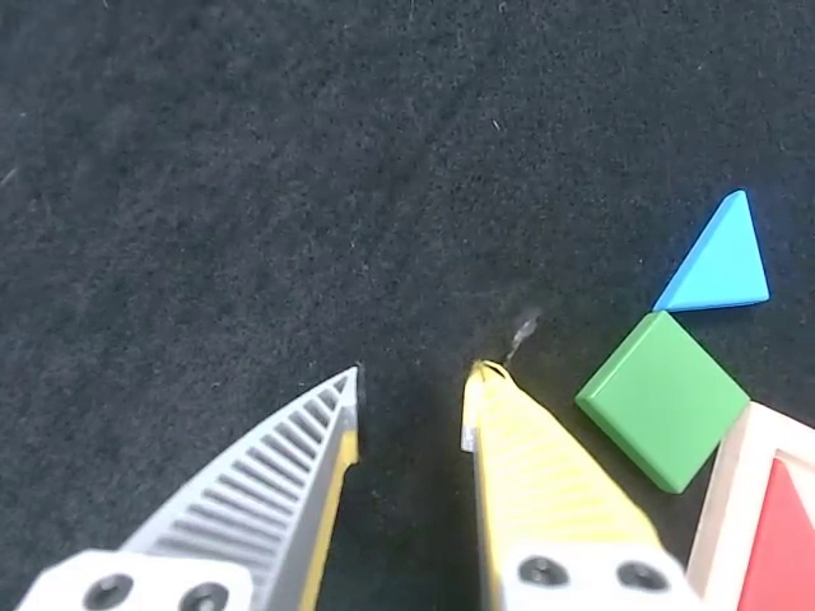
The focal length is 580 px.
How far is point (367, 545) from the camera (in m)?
0.140
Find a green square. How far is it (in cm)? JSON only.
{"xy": [660, 397], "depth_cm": 15.2}
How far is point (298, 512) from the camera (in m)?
0.090
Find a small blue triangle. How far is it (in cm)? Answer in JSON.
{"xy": [720, 274], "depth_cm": 16.2}
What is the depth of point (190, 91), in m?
0.154
